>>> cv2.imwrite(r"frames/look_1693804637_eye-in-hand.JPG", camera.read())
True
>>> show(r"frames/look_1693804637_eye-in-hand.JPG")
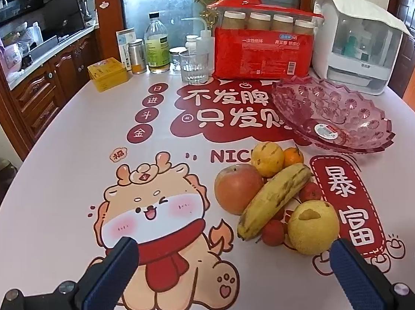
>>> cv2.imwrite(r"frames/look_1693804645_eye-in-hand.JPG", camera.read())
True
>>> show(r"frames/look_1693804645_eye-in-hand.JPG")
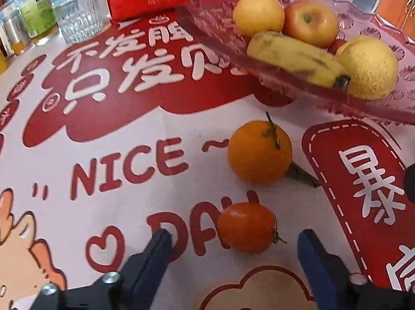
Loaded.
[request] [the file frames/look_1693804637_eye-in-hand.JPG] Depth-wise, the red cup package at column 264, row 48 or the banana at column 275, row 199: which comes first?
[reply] The banana is closer.
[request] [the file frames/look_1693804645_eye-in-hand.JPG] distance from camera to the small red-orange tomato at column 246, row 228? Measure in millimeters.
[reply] I'd say 111 mm.
